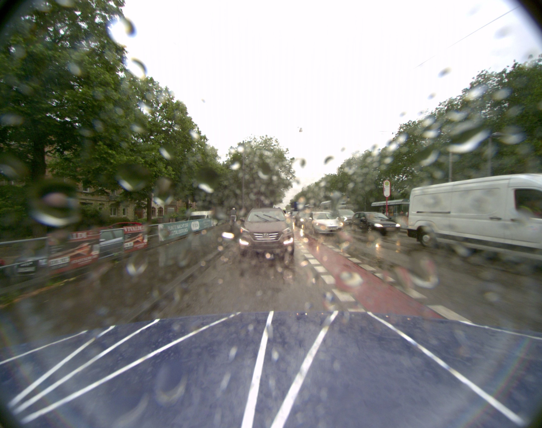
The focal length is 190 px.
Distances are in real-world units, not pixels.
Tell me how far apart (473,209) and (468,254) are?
1850mm

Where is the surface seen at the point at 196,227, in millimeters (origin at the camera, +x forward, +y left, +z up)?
(11739, 4691, -723)

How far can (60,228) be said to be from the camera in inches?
688

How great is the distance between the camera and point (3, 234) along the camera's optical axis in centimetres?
1360

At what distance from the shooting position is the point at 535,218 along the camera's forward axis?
14.8ft

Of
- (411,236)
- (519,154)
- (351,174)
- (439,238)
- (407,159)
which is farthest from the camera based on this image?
(351,174)

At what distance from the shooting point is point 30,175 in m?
10.7

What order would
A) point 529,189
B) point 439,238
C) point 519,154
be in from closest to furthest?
point 529,189
point 439,238
point 519,154

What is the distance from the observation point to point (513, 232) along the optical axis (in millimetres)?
4741

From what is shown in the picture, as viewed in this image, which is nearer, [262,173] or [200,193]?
[200,193]

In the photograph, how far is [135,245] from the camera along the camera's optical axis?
20.8ft

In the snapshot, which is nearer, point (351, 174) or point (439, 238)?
point (439, 238)

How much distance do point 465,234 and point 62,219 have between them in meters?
27.7

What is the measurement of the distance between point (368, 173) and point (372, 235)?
44.9 metres

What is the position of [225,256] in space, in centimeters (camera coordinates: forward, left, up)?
(719, 177, -151)

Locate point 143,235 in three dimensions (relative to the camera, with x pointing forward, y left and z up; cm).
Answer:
(683, 460, -71)

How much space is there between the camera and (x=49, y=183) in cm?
1079

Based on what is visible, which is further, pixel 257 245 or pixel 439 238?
pixel 439 238

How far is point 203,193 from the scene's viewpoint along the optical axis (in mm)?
30797

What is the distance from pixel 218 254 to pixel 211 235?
5480 mm

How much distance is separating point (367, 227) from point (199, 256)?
9.77m

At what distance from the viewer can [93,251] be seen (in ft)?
16.1

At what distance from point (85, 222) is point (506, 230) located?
97.3ft
